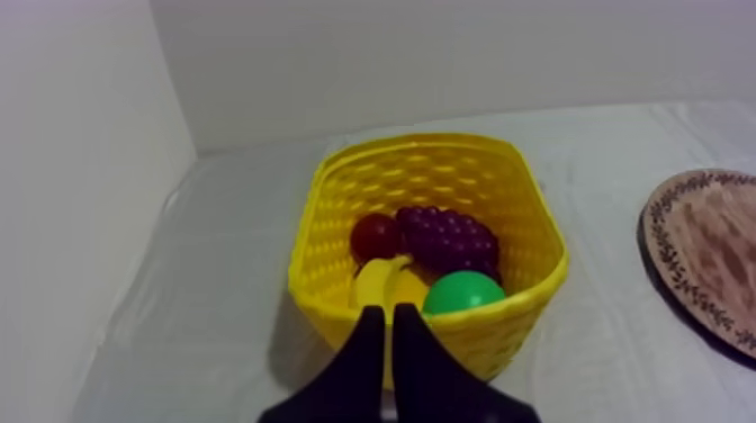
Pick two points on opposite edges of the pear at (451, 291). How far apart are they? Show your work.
Actual size ≈ 5.5 cm
Opposite edges: (426, 296), (497, 284)
Apparent size = √((497 - 426)² + (296 - 284)²) = 72 px
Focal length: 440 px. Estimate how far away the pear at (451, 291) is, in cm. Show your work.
Depth = focal length · actual size / apparent size = 440 · 5.5 / 72 = 33.6 cm
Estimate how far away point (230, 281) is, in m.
0.44
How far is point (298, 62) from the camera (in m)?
0.62
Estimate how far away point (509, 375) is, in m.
0.31
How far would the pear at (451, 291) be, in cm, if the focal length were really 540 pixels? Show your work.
Depth = focal length · actual size / apparent size = 540 · 5.5 / 72 = 41.2 cm
